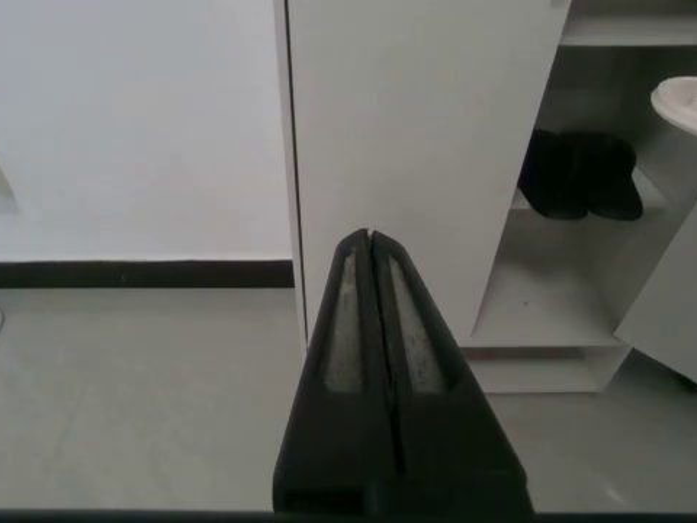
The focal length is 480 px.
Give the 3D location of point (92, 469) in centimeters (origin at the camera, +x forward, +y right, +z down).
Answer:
(66.5, -36.5, 29.7)

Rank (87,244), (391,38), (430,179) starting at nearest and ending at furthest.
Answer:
(391,38) < (430,179) < (87,244)

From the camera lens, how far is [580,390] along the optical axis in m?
0.779

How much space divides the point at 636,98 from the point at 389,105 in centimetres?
43.4

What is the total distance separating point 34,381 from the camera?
766mm

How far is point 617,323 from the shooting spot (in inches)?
27.31

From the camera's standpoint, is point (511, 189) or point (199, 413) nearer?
point (511, 189)

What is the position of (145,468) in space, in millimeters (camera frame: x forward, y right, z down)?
(669, -289, 295)

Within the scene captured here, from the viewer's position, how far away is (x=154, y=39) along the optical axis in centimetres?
63.1

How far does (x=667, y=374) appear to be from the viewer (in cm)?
82.2

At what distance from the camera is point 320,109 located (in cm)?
43.1

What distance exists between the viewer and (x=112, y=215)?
81.4cm

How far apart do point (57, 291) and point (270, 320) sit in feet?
1.394

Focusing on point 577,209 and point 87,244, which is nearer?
point 577,209

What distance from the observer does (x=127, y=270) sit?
88.4 centimetres

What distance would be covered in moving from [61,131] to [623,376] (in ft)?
3.213

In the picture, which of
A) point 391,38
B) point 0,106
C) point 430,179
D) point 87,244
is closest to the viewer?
point 391,38

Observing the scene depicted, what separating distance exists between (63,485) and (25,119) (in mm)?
531

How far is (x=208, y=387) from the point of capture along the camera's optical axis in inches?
30.22

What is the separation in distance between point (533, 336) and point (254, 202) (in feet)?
1.583

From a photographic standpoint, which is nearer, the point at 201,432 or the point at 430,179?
the point at 430,179

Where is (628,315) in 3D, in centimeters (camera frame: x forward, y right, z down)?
(65.7, 37.4, 7.3)

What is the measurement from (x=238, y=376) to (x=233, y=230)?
25.3 centimetres
